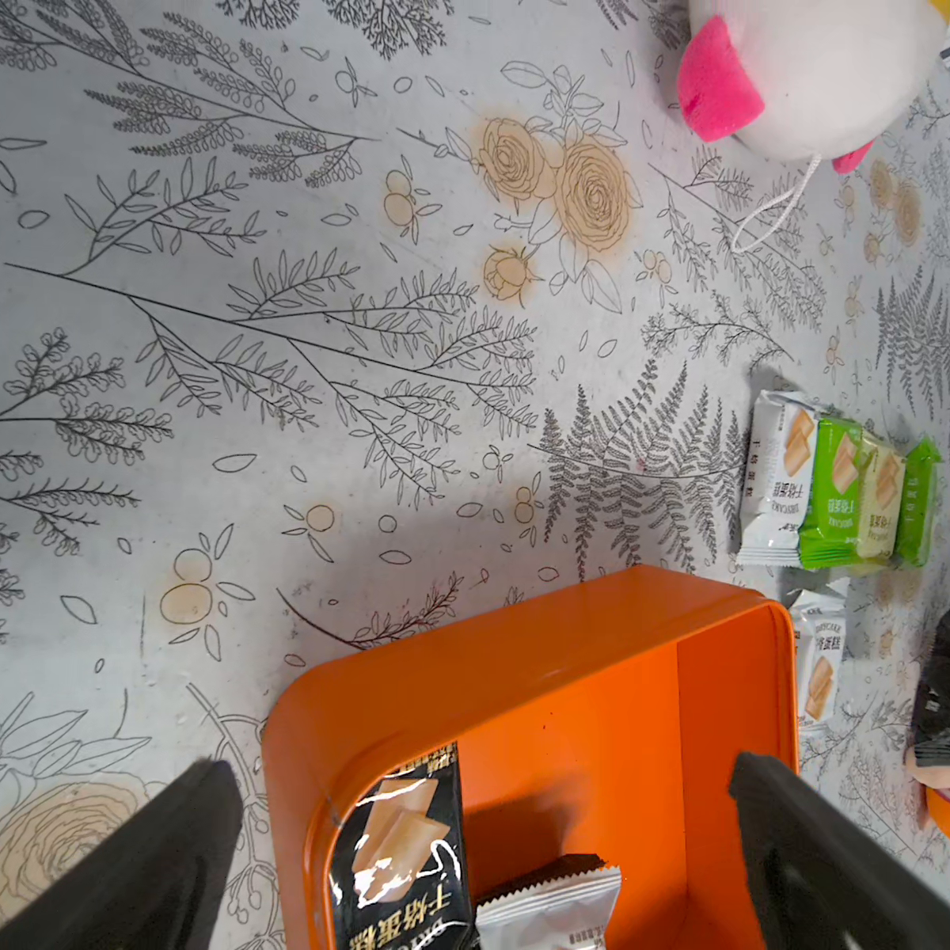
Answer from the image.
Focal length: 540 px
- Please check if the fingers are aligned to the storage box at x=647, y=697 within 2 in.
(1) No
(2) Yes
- 1
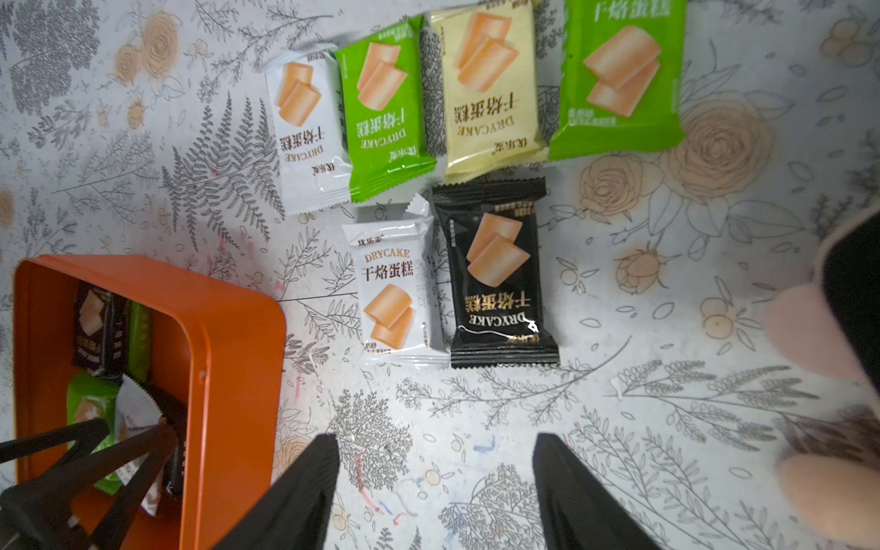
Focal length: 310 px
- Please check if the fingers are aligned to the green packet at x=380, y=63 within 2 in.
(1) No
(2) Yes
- 1
